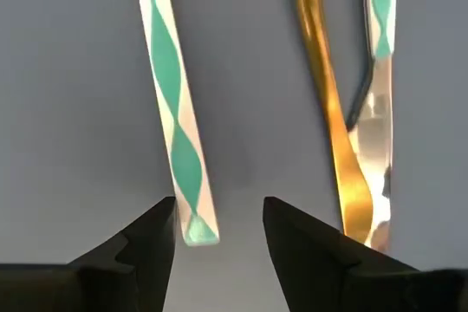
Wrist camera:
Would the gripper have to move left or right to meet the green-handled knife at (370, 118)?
Right
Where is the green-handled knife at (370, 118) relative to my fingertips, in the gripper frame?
Right 6.2 cm, up 3.2 cm and forward 1.7 cm
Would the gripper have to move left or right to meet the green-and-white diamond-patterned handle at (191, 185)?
Left
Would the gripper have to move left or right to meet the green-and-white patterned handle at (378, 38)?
Right
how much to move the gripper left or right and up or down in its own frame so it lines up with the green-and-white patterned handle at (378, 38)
Right 5.6 cm and up 6.2 cm
